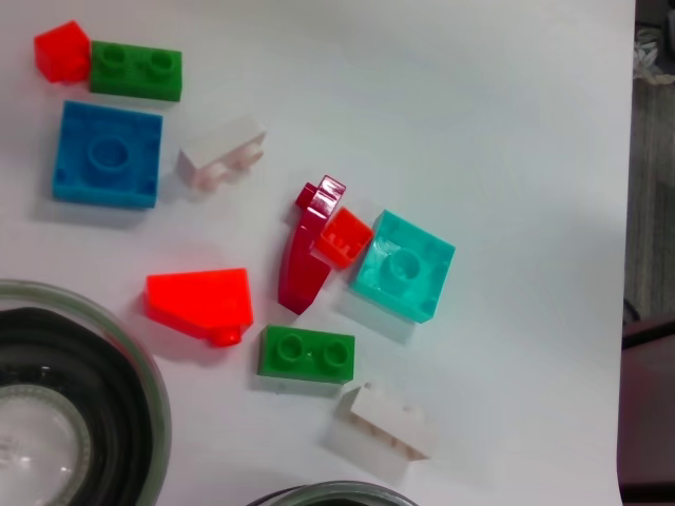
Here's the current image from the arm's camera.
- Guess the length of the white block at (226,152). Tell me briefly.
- The estimated length of the white block at (226,152) is 34 mm.
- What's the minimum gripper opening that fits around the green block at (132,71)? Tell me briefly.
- The physical width of the green block at (132,71) comes out to 18 mm.
